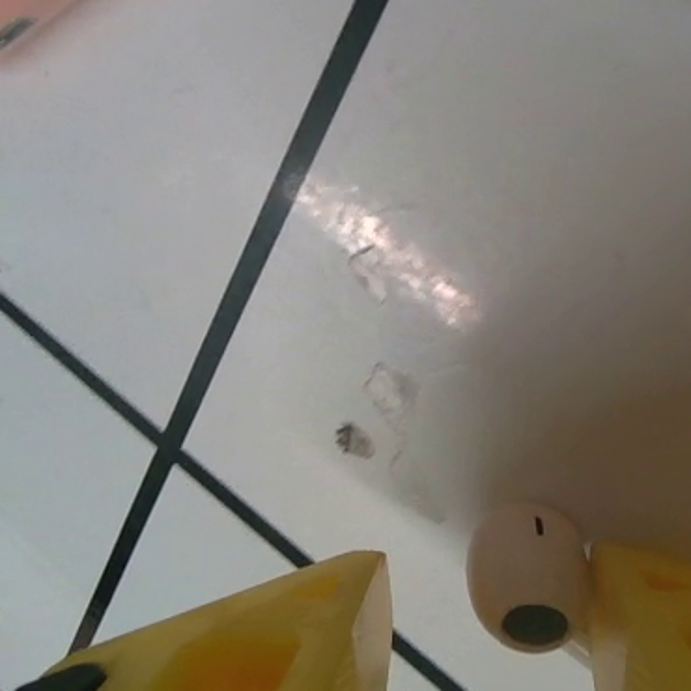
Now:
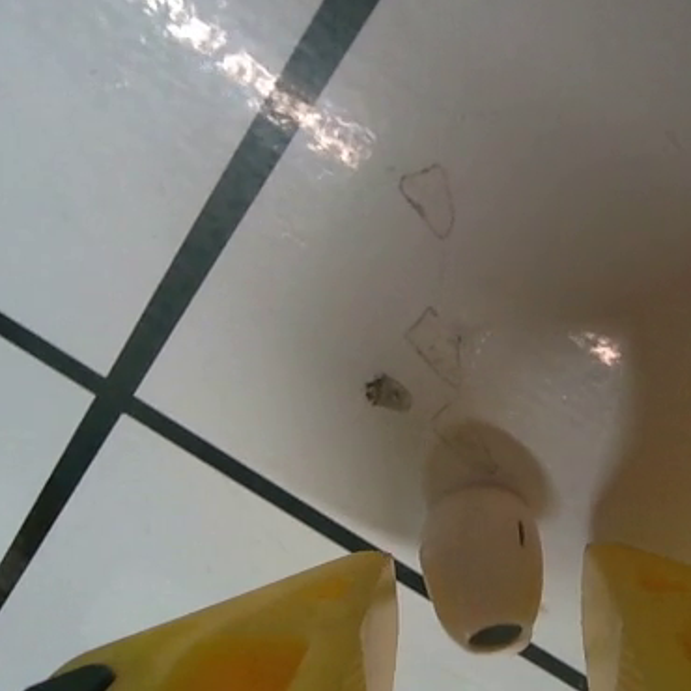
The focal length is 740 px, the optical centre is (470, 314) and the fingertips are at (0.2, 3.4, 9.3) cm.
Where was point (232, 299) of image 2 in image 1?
[245, 362]
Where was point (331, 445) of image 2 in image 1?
[317, 491]
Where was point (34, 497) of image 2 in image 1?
[113, 546]
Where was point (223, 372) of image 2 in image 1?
[240, 425]
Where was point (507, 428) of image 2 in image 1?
[447, 474]
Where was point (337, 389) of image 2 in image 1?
[318, 438]
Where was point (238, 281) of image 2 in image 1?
[248, 346]
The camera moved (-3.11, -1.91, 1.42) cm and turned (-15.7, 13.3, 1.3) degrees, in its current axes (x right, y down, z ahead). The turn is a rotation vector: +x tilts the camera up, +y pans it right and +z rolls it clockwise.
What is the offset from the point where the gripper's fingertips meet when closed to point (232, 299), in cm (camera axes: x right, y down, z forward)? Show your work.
Match in image 1: (245, 362)
Lens distortion: small
Without the rotation = (245, 362) rotated by (15.7, -13.3, -1.3) degrees = (30, 158)
Shift in x = 30 − 232 = -202 px
Pixels from centre = 30 − 470 = -440 px
Depth = (focal length × move right − pixels from centre × move ahead) / shift = (740 × (-3.11) − (-440) × 1.42) / (-202) = (-2301.4 − (-624.8)) / (-202) = -1676.6 / (-202) = 8.3 cm
Right of the camera = (x − centre x) × depth / focal length = (232 − 470) × 8.3 / 740 = -2.7 cm
Down from the camera = (y − centre y) × depth / focal length = (299 − 314) × 8.3 / 740 = -0.2 cm
Offset = (right, down, depth) − fingertips = (-2.7, -0.2, 8.3) − (0.2, 3.4, 9.3) = (-2.9, -3.6, -1.0) cm
Between the fingers? no
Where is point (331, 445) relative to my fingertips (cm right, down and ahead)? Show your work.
Match in image 1: (317, 491)
Lens distortion: small
Without the rotation = (317, 491) rotated by (15.7, -13.3, -1.3) degrees = (134, 295)
Shift in x = 134 − 331 = -197 px
Pixels from centre = 134 − 470 = -336 px
Depth = (focal length × move right − pixels from centre × move ahead) / shift = (740 × (-3.11) − (-336) × 1.42) / (-197) = (-2301.4 − (-477.12)) / (-197) = -1824.28 / (-197) = 9.3 cm
Right of the camera = (x − centre x) × depth / focal length = (331 − 470) × 9.3 / 740 = -1.7 cm
Down from the camera = (y − centre y) × depth / focal length = (445 − 314) × 9.3 / 740 = 1.6 cm
Offset = (right, down, depth) − fingertips = (-1.7, 1.6, 9.3) − (0.2, 3.4, 9.3) = (-1.9, -1.8, 0.0) cm
Between the fingers? maybe
